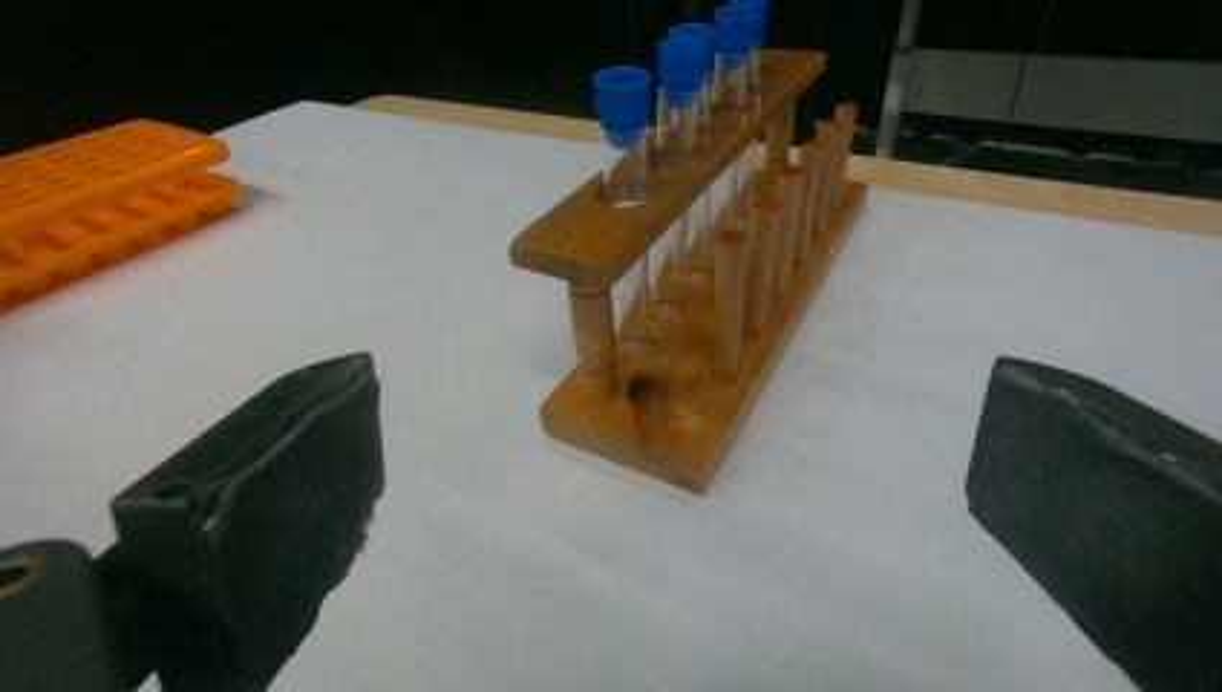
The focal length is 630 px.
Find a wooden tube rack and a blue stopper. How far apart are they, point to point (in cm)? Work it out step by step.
Wooden tube rack: at (649, 410), depth: about 22.8 cm
Blue stopper: at (621, 82), depth: about 19.1 cm
Difference across the image: about 10.5 cm
Depth difference = 22.8 - 19.1 = 3.7 cm
Straight-line distance = sqrt(difference across the image^2 + depth difference^2) = sqrt(10.5^2 + 3.7^2) = 11.1 cm
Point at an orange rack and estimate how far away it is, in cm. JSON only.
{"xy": [116, 188], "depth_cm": 37.2}
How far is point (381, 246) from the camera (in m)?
0.38
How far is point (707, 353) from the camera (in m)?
0.25
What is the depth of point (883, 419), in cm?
23.4
